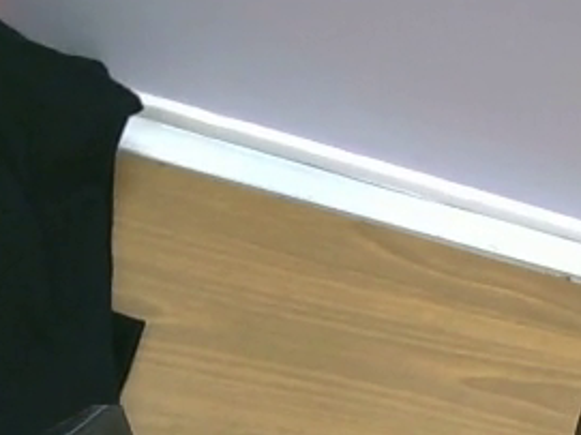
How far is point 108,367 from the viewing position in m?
0.342

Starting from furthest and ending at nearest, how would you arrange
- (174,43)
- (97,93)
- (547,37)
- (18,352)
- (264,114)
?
1. (264,114)
2. (174,43)
3. (97,93)
4. (547,37)
5. (18,352)

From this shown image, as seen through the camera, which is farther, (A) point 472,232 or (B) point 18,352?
(A) point 472,232

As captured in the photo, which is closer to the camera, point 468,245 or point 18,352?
point 18,352

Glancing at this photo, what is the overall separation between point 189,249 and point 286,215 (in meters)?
0.051

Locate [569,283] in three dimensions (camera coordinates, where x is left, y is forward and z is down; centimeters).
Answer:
(-15.1, 44.1, 3.5)

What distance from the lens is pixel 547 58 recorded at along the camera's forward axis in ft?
1.184

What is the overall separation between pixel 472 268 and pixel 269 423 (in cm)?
13.6

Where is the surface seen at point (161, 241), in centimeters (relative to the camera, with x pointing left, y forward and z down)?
(5.9, 40.1, 1.2)

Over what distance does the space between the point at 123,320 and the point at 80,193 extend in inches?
2.22

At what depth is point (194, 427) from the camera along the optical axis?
36.7 centimetres

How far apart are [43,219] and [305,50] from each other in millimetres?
135

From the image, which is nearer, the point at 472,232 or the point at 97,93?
the point at 97,93

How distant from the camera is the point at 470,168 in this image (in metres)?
0.441

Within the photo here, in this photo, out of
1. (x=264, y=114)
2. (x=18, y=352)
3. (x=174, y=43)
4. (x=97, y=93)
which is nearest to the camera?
(x=18, y=352)

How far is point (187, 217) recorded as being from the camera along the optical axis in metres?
0.409

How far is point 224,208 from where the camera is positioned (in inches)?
16.34

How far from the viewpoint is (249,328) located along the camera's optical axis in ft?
1.283

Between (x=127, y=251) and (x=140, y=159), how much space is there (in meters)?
0.049

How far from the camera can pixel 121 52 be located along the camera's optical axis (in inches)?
16.37

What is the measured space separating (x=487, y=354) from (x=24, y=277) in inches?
8.66

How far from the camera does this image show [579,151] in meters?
0.410

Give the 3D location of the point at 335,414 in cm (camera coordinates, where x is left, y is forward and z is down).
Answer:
(-2.1, 38.2, 9.1)
